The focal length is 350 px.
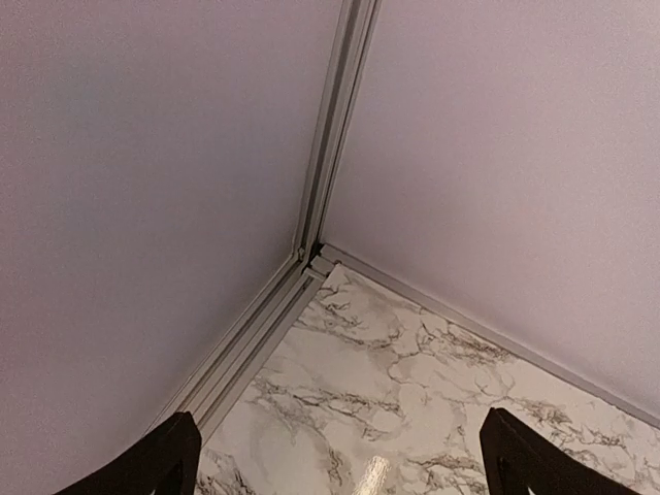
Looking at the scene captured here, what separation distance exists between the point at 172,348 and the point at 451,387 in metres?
0.337

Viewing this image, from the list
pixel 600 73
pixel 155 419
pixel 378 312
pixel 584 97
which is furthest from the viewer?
pixel 378 312

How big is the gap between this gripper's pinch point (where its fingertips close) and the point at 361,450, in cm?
29.9

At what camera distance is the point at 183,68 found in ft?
0.585

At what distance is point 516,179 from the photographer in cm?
35.6

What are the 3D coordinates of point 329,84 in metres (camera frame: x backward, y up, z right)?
(-0.371, 0.197, -0.008)

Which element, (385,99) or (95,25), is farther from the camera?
(385,99)

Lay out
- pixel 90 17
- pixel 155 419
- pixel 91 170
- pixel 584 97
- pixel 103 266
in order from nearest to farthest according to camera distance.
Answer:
1. pixel 90 17
2. pixel 91 170
3. pixel 103 266
4. pixel 584 97
5. pixel 155 419

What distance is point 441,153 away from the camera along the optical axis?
382 mm

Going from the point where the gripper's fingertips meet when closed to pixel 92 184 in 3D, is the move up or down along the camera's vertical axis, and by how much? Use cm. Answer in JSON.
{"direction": "up", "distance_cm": 9.2}

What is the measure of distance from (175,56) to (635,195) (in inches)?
17.65

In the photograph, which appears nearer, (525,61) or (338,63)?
(525,61)

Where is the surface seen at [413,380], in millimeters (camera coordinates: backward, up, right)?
(-413, -158, 96)

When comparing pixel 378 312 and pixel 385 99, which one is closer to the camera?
pixel 385 99

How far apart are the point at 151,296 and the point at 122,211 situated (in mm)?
88

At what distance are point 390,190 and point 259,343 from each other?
25.6 cm

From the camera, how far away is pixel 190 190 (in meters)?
0.246

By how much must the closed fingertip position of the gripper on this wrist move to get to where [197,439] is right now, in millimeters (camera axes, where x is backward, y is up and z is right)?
(-1, -5, -45)

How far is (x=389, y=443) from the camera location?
352 millimetres

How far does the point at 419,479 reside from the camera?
328 millimetres

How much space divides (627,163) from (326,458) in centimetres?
45.5

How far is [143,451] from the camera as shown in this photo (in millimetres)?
67

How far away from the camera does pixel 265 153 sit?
0.330 meters

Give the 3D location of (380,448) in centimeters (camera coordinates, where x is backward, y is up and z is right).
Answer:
(-34.7, -21.6, 4.8)

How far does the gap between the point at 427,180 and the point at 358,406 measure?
0.283 meters

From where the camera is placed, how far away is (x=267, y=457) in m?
0.318

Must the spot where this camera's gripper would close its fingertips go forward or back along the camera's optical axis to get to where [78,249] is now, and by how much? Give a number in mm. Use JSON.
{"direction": "forward", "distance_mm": 71}
